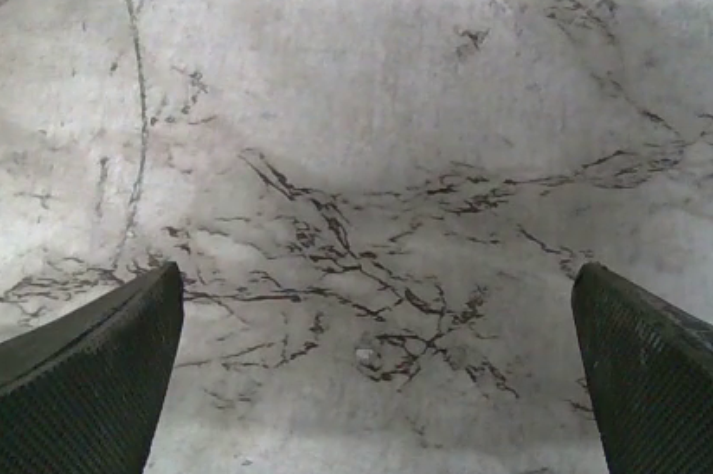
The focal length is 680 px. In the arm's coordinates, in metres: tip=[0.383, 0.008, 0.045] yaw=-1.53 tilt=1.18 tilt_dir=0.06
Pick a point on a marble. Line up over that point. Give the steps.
Marble: pixel (381, 56)
Spot straight below the gripper: (372, 311)
Error right in the picture ~ 0.003 m
Error up in the picture ~ 0.074 m
Picture right, in the arm's axes = (cos(yaw), sin(yaw)) = (cos(-1.53), sin(-1.53)) = (0.041, -0.999)
Picture up, in the arm's axes = (-sin(yaw), cos(yaw)) = (0.999, 0.041)
Move = error right * picture right + error up * picture up = 0.003 * (0.041, -0.999) + 0.074 * (0.999, 0.041) = (0.074, 0.000) m
Goal = tip + move = (0.383, 0.008) + (0.074, 0.000) = (0.457, 0.008) m
Length of the move = sqrt(0.074**2 + 0.000**2) = 0.074 m
Lined up before moving (within 0.02 m)? 0.074 >= 0.02, so no
